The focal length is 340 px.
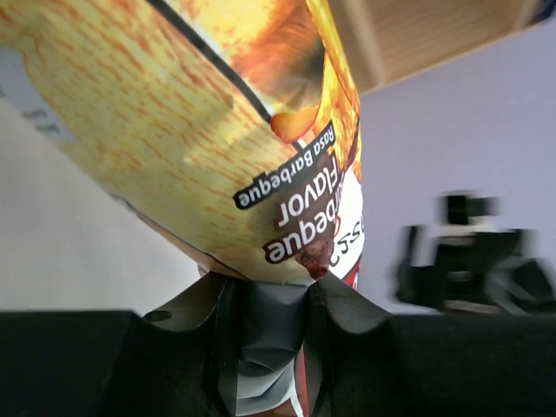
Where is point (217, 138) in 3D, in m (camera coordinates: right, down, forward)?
(-0.014, -0.016, 0.076)

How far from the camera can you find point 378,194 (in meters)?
0.788

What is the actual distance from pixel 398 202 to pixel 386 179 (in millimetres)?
60

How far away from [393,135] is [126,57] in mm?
778

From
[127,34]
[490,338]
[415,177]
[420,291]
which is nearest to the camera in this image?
[490,338]

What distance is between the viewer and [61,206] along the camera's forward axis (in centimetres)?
22.1

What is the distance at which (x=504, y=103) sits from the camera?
2.266 ft

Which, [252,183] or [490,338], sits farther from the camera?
[252,183]

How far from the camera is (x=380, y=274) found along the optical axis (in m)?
0.791

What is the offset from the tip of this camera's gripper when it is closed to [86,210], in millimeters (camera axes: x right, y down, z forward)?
(-134, -20, 88)

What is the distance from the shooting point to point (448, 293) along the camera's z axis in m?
0.370

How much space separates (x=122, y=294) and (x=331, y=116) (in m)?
0.217

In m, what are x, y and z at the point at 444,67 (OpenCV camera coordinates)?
(0.358, -0.313, 0.728)

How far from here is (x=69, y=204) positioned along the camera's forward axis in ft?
0.746

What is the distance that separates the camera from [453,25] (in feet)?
1.880

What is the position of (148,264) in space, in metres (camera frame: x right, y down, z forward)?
(-0.107, 0.043, 0.277)

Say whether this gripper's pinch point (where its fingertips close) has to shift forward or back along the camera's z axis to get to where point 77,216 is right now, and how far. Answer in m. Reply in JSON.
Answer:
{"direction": "forward", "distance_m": 0.081}

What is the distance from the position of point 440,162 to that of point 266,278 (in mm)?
740

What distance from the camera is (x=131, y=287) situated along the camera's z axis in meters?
0.255

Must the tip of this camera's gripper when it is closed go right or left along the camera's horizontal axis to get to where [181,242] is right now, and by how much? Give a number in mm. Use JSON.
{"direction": "left", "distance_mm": 25}

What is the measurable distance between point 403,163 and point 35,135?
0.705 meters

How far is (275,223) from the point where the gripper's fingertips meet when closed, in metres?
0.061

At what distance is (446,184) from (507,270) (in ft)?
1.384

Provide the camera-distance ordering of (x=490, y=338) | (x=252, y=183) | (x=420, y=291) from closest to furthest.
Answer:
(x=490, y=338) < (x=252, y=183) < (x=420, y=291)

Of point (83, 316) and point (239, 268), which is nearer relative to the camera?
point (83, 316)

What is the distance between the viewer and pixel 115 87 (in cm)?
6.6

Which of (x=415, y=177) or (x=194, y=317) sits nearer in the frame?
(x=194, y=317)
